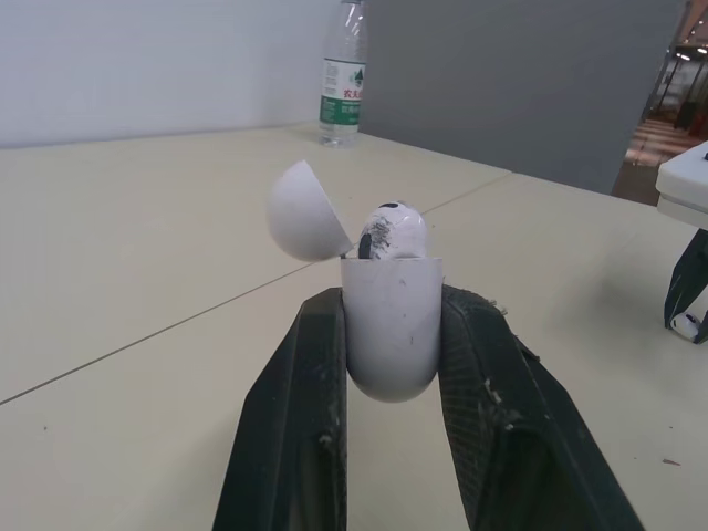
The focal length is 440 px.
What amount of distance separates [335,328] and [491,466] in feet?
0.104

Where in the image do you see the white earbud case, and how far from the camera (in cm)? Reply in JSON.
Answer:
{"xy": [388, 320], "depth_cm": 7.8}

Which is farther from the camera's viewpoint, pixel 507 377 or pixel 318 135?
pixel 318 135

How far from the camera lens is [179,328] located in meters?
0.235

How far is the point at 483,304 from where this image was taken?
0.081 meters

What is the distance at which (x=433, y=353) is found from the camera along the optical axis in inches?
3.22

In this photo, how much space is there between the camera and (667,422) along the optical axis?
212 mm

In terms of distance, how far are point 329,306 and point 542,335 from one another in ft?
0.737

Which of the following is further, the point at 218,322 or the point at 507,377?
the point at 218,322

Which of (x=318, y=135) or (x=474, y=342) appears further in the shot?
(x=318, y=135)

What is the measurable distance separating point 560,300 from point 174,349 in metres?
0.256

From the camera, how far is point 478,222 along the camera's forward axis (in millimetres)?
445

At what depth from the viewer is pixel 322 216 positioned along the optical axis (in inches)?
3.53

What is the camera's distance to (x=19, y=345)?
21.0 centimetres

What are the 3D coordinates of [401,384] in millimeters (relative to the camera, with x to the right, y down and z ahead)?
(9, 22, 81)

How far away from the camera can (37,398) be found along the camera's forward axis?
0.184m

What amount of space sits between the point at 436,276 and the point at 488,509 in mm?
39

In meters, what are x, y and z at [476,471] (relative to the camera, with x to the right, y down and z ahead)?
(0.019, 0.031, 0.066)
